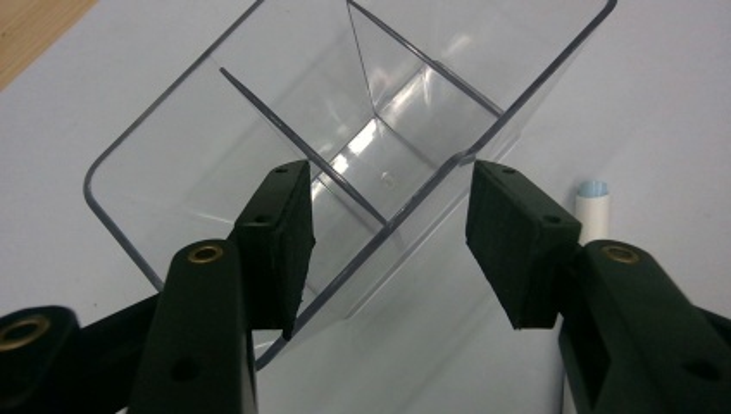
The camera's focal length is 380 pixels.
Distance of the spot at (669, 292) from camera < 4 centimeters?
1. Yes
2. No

2.

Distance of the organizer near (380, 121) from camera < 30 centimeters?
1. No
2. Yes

2.

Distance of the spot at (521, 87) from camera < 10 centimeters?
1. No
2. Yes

1.

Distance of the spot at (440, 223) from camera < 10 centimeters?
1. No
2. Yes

1.

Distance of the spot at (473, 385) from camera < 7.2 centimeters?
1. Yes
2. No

2.

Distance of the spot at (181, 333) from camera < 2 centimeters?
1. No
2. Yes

1.

